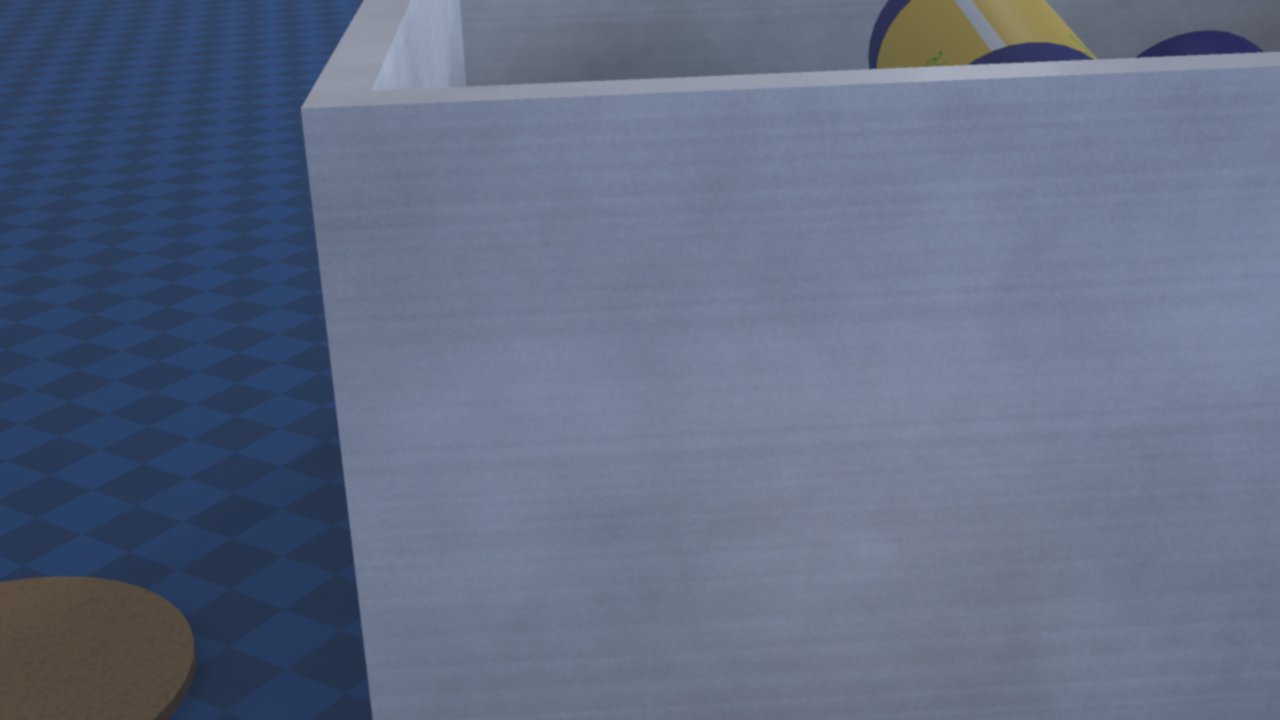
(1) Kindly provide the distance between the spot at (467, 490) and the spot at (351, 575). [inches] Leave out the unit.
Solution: 6.4
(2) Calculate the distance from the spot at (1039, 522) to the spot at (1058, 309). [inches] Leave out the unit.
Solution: 1.8
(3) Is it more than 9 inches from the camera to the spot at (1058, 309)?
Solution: yes
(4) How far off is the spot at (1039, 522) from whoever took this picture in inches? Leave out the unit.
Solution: 12.6
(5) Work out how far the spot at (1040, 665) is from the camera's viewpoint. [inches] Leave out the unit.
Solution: 13.1
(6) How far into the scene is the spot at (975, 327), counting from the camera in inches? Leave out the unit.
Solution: 11.9
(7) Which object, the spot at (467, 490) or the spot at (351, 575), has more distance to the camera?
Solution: spot at (351, 575)
